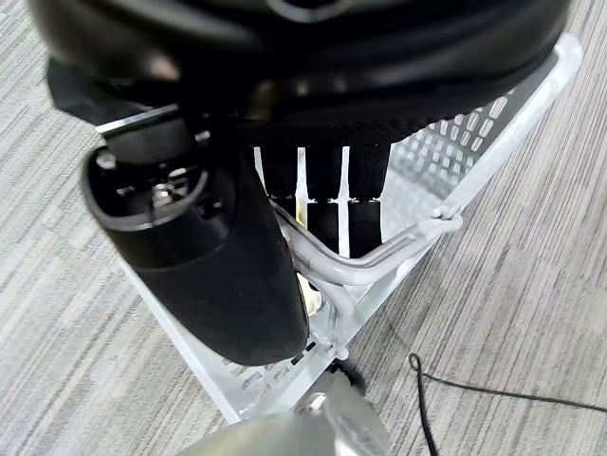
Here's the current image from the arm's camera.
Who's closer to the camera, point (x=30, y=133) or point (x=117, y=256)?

Point (x=117, y=256)

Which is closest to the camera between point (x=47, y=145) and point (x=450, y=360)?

Point (x=450, y=360)

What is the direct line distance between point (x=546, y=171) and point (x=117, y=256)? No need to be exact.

99 cm

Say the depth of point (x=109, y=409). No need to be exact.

58 cm

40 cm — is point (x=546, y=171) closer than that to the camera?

Nope

